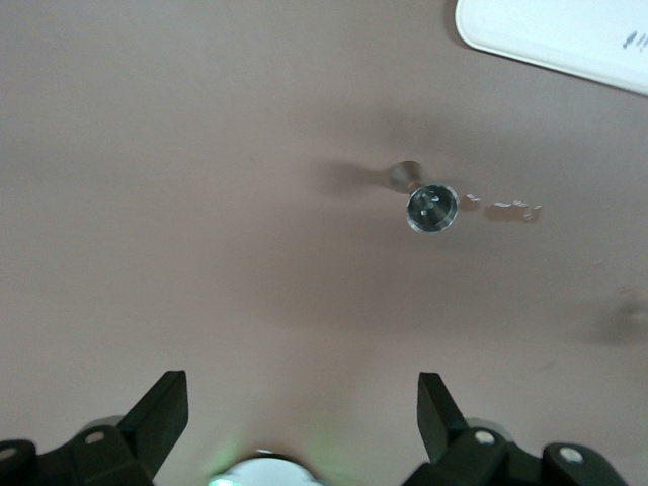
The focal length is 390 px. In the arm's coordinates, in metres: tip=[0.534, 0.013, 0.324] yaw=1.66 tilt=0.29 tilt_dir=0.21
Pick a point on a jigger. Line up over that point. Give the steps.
Jigger: pixel (432, 209)
Spot straight below the gripper: (307, 197)
Error right in the picture ~ 0.117 m
Error up in the picture ~ 0.016 m (measured parallel to the ground, though from here the point appears below the landing spot)
Picture right, in the arm's axes = (cos(yaw), sin(yaw)) = (cos(1.66), sin(1.66)) = (-0.089, 0.996)
Picture up, in the arm's axes = (-sin(yaw), cos(yaw)) = (-0.996, -0.089)
Move = error right * picture right + error up * picture up = 0.117 * (-0.089, 0.996) + 0.016 * (-0.996, -0.089) = (-0.026, 0.115) m
New position = tip + move = (0.534, 0.013) + (-0.026, 0.115) = (0.508, 0.128) m
Distance to move = sqrt((-0.026)**2 + 0.115**2) = 0.118 m
Lined up to begin with (within 0.02 m)? 0.118 >= 0.02, so no
